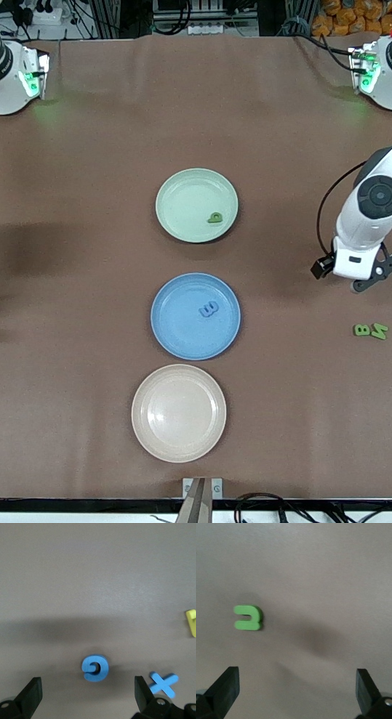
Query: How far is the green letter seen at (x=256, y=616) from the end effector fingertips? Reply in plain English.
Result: The Euclidean distance from the gripper fingertips to the green letter seen at (x=256, y=616) is 6.6 cm.
